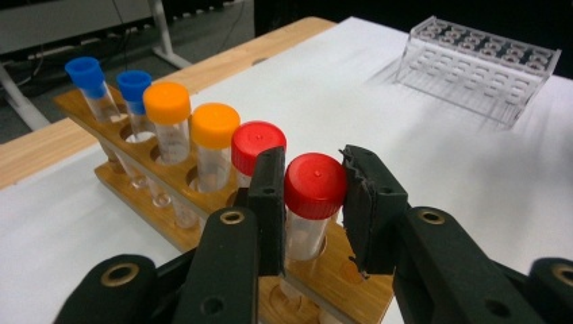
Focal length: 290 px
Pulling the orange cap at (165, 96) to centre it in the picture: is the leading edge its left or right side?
right
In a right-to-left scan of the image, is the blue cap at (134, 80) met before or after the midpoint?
after
